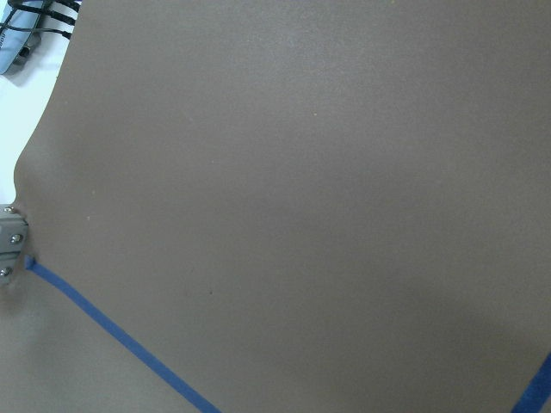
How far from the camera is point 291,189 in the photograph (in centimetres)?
25.3

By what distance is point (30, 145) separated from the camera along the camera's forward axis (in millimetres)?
356

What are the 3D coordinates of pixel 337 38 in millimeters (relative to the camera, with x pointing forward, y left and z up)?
(241, -37, 101)

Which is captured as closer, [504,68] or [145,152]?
[504,68]

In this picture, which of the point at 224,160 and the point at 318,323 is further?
the point at 224,160

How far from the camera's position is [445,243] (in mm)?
215

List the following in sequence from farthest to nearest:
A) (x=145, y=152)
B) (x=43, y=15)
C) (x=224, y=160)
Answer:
(x=43, y=15) > (x=145, y=152) > (x=224, y=160)

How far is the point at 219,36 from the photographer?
0.276 meters

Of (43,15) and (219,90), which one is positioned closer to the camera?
(219,90)

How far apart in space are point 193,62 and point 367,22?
12.4 cm

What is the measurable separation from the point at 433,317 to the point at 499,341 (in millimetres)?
33

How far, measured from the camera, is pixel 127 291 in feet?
1.011

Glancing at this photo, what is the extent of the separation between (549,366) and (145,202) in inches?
10.63

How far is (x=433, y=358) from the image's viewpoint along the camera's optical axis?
0.218 metres

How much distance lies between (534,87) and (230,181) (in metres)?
0.182

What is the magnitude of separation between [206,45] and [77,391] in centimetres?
29.7

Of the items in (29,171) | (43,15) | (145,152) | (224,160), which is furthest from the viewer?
(43,15)

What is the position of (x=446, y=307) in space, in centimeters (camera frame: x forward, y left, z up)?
(21.5, -9.2, -5.6)

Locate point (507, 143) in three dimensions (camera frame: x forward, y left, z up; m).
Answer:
(0.204, -0.119, 0.032)

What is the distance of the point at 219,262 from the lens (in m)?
0.275

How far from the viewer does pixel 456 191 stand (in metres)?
0.213

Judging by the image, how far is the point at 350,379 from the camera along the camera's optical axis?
0.236m

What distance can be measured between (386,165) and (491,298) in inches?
3.49
